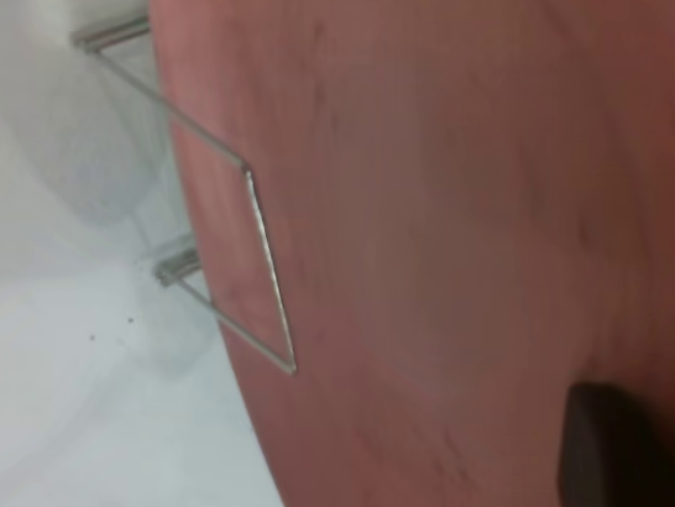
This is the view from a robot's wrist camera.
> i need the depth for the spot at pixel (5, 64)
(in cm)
About 23.0 centimetres
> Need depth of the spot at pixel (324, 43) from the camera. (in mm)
About 176 millimetres
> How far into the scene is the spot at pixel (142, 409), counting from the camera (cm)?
About 29.5 centimetres
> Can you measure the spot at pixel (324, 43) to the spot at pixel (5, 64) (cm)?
About 11.1 centimetres
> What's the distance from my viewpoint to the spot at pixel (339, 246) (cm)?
About 20.2 centimetres
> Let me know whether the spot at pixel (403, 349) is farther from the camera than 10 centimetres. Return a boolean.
True
